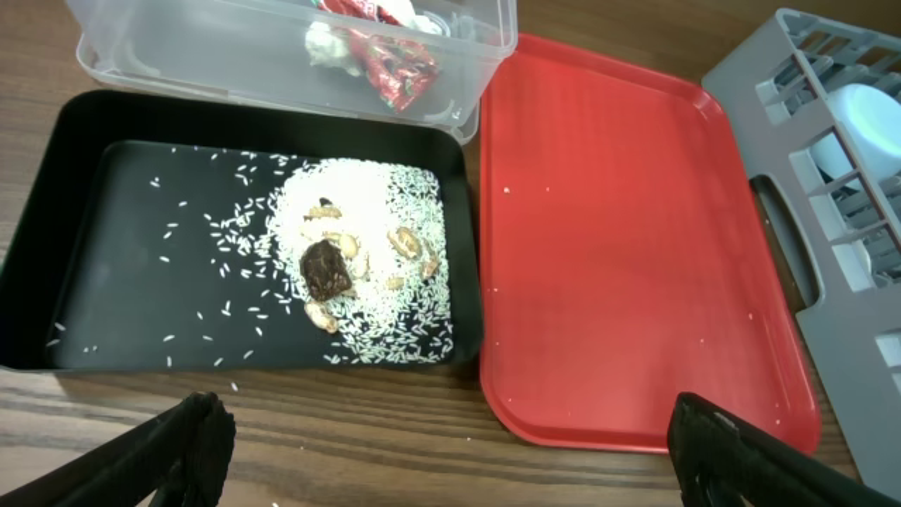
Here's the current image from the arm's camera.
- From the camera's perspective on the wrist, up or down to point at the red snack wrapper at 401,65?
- up
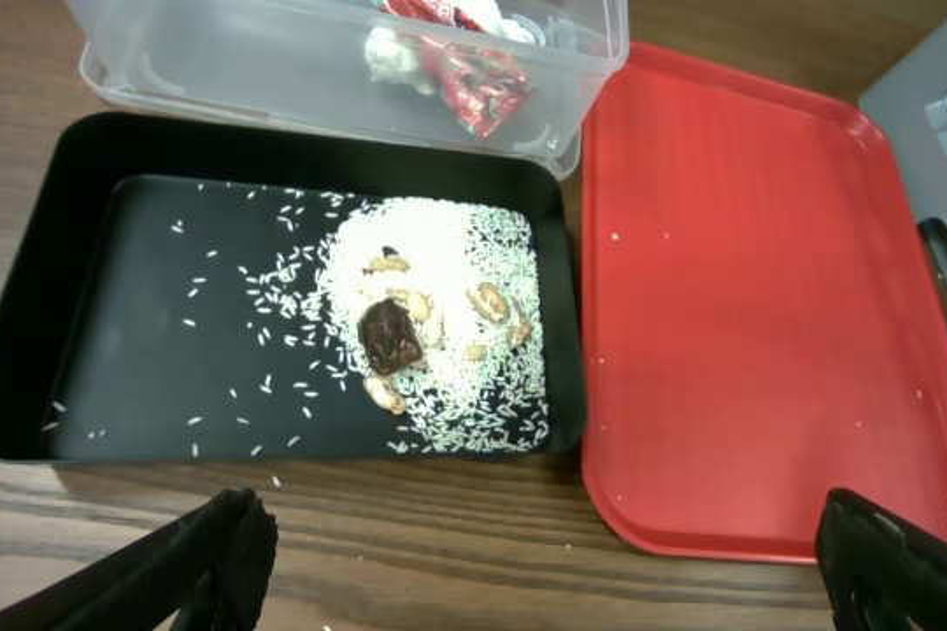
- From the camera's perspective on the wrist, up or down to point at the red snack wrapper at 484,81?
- up
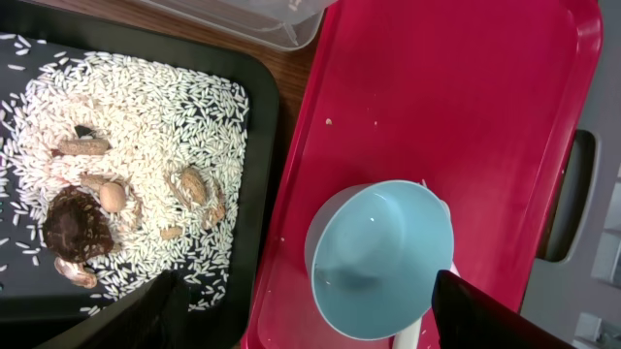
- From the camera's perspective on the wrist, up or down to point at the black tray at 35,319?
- down
